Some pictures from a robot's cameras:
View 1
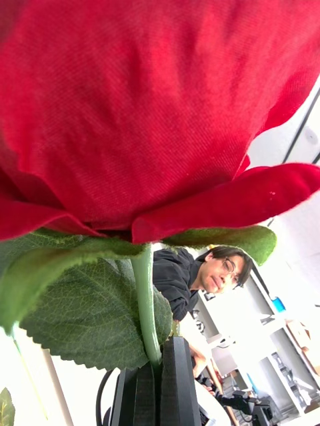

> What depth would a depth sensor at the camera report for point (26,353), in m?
around 0.47 meters
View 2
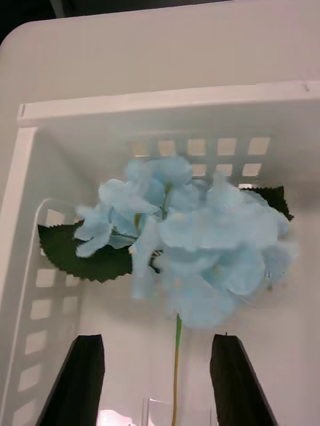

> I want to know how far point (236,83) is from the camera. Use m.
around 0.31 meters
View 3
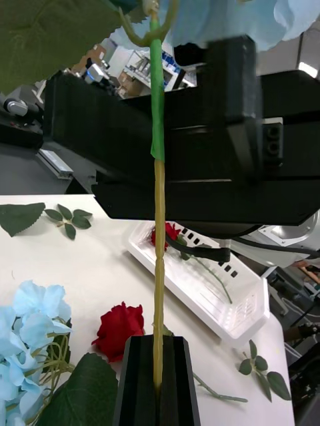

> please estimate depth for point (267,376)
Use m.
around 0.57 meters
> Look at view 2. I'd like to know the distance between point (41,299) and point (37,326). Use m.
around 0.02 meters
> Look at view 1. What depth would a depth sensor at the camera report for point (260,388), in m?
around 4.47 meters
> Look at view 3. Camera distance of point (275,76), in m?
around 0.11 meters
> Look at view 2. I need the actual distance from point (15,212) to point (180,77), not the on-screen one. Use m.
around 0.25 meters
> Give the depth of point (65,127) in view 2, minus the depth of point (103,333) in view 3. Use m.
-0.17 meters
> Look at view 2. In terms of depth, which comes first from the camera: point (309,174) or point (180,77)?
point (309,174)
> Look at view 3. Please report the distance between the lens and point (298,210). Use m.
around 0.10 meters
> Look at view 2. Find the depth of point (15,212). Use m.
around 0.19 meters
